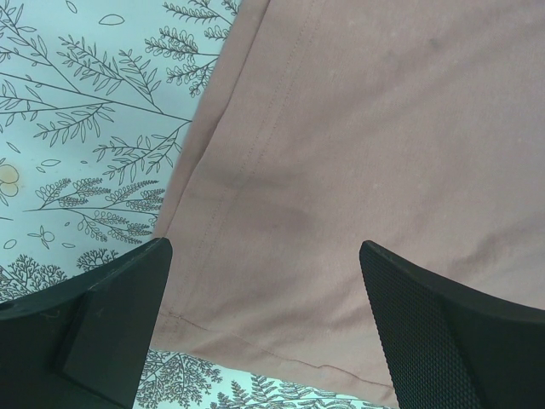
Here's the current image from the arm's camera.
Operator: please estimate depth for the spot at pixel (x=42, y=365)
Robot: 6.7 cm
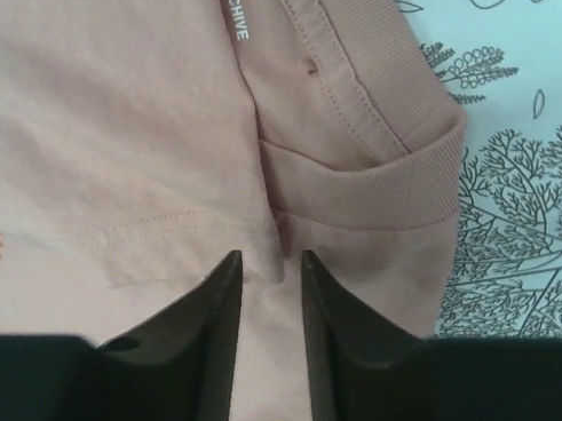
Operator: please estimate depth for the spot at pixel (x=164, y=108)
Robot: 14.9 cm
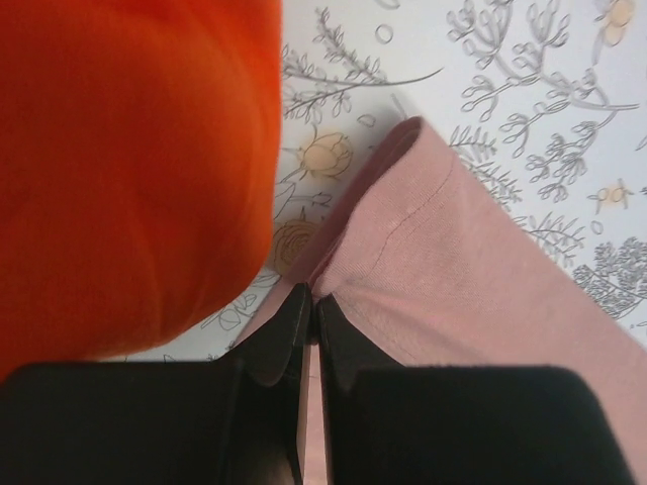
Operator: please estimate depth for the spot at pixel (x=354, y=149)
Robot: 15.3 cm
